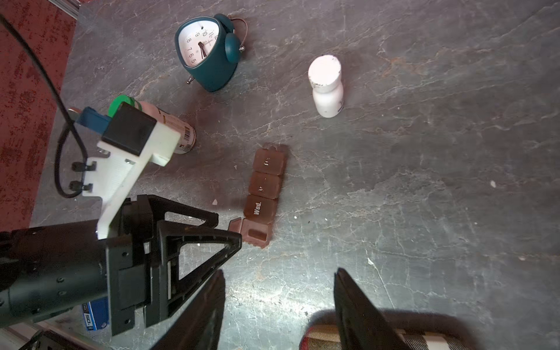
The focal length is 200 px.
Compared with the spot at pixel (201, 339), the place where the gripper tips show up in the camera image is higher.
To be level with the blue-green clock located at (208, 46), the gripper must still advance 26.9 cm.
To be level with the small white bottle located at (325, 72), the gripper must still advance 14.9 cm.
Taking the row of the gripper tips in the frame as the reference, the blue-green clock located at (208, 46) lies above it.
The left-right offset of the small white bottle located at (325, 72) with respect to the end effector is 5.0 cm right.
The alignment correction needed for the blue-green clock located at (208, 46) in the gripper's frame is 9.4 cm left and 10.9 cm up.
